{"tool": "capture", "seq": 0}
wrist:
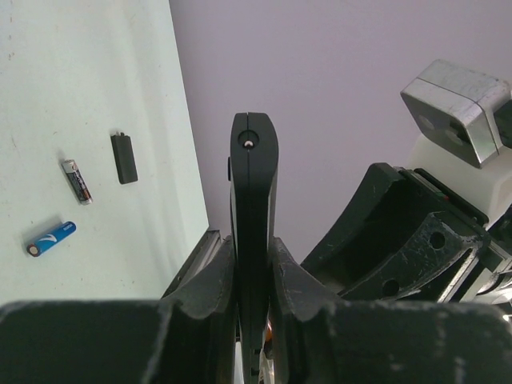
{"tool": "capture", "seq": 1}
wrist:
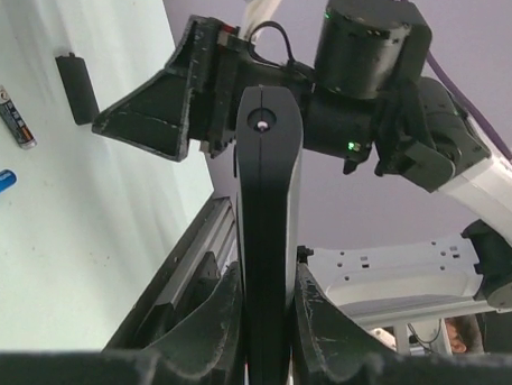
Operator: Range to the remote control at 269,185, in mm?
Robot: 83 millimeters
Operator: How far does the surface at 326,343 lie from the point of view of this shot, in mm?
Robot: 84 millimeters
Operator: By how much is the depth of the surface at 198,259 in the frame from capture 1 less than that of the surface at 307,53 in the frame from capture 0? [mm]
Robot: 117 millimeters
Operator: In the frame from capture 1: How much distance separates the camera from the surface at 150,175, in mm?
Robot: 505 millimeters
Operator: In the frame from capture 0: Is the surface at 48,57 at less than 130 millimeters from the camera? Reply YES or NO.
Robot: NO
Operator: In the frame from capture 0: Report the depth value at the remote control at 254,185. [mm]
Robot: 79 millimeters
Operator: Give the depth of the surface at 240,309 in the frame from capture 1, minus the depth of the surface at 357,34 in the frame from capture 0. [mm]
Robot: -597 millimeters
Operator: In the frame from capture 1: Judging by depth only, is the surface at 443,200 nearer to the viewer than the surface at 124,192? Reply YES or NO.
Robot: NO
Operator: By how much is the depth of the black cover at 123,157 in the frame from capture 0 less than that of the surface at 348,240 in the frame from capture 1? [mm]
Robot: 483 millimeters
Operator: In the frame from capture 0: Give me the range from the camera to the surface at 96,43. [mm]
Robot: 346 millimeters
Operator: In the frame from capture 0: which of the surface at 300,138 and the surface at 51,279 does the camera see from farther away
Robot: the surface at 300,138
